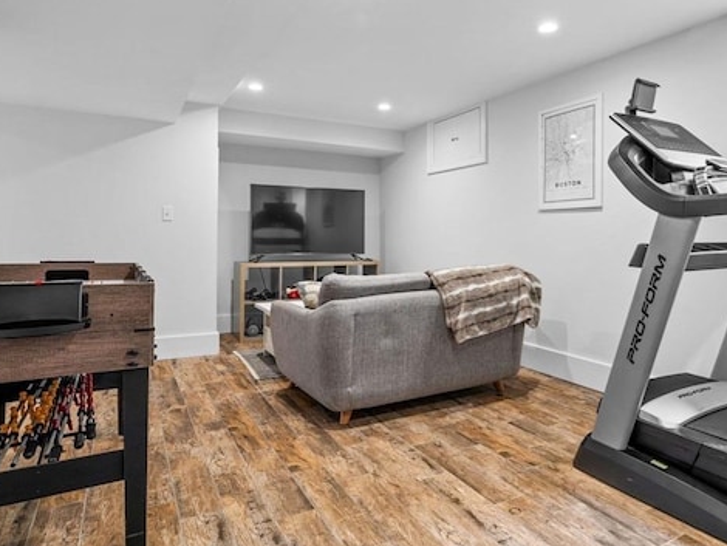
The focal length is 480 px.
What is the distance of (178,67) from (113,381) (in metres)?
1.67

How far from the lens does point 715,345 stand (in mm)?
2642

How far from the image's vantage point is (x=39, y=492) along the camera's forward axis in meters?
1.54

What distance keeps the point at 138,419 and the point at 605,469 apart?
6.01ft

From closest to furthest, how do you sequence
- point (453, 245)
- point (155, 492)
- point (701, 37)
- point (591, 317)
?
point (155, 492), point (701, 37), point (591, 317), point (453, 245)

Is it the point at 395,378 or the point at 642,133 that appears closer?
the point at 642,133

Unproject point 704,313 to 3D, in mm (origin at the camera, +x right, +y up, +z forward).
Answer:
(1981, -231, 2691)

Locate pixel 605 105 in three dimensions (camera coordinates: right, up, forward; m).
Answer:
(1.69, 1.17, 3.19)

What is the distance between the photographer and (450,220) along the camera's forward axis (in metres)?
4.82

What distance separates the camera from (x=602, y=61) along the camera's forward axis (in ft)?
10.4

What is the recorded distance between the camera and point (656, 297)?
1929 millimetres

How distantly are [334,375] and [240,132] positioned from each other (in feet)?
10.3

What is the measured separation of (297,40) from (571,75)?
2012 mm

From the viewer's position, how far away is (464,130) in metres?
4.53

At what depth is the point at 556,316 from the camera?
3654 millimetres

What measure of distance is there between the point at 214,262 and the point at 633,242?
3.34 metres

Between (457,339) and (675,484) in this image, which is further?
(457,339)

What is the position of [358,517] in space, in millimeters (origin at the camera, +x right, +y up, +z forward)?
(-12, -903, 1879)

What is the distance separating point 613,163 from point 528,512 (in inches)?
57.7

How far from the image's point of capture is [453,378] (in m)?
2.97

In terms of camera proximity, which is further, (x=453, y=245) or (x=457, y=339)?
(x=453, y=245)

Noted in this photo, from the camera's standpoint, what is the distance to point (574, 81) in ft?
11.2

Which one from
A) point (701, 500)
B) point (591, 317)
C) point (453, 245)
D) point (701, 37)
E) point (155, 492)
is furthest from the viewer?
point (453, 245)
